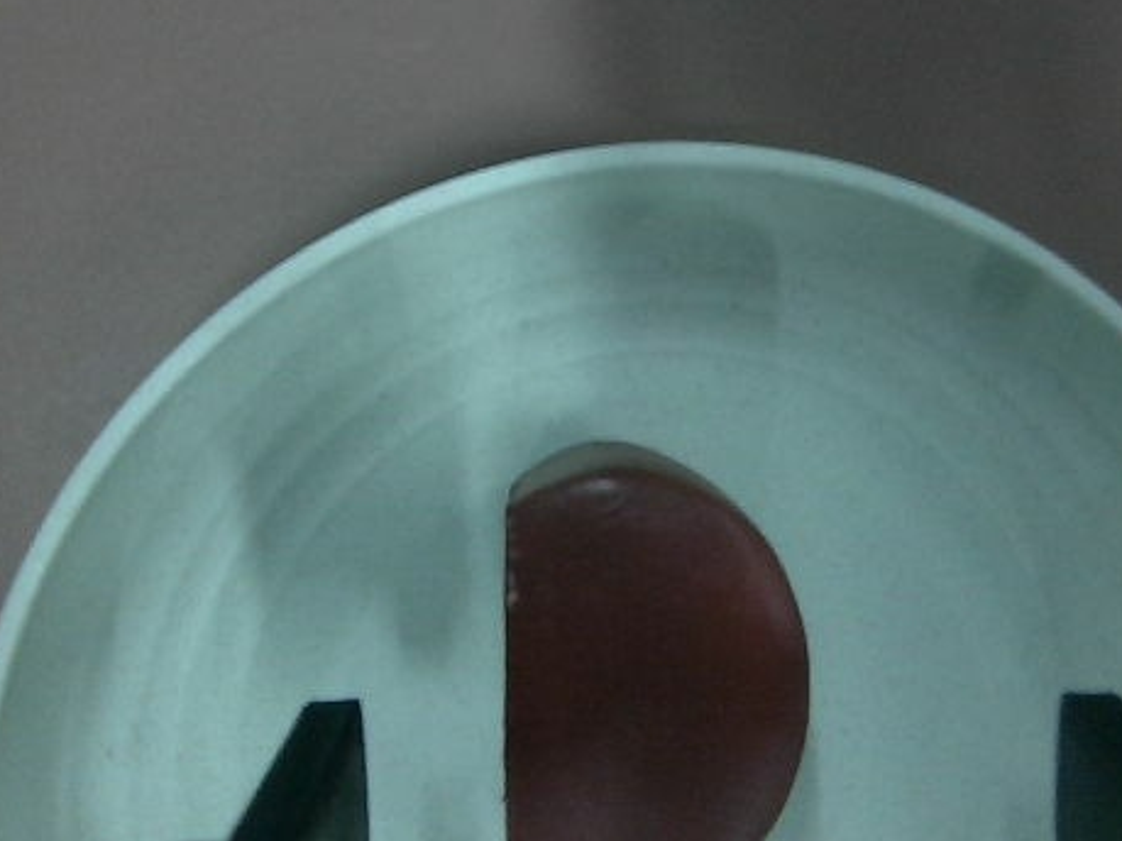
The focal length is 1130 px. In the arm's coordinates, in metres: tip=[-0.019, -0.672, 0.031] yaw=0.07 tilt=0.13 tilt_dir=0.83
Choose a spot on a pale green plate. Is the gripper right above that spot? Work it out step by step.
Pale green plate: pixel (1003, 497)
Where the gripper would land: (702, 722)
Error right in the picture ≈ 0.053 m
Error up in the picture ≈ 0.027 m
Picture right, in the arm's axes = (cos(yaw), sin(yaw)) = (cos(0.07), sin(0.07)) = (0.998, 0.070)
Picture up, in the arm's axes = (-sin(yaw), cos(yaw)) = (-0.070, 0.998)
Move = error right × picture right + error up × picture up = 0.053 × (0.998, 0.070) + 0.027 × (-0.070, 0.998) = (0.051, 0.031) m
New position = tip + move = (-0.019, -0.672) + (0.051, 0.031) = (0.032, -0.641) m
Distance to move = √(0.051² + 0.031²) = 0.060 m
Lined up (within 0.02 m)? 0.060 ≥ 0.02, so no
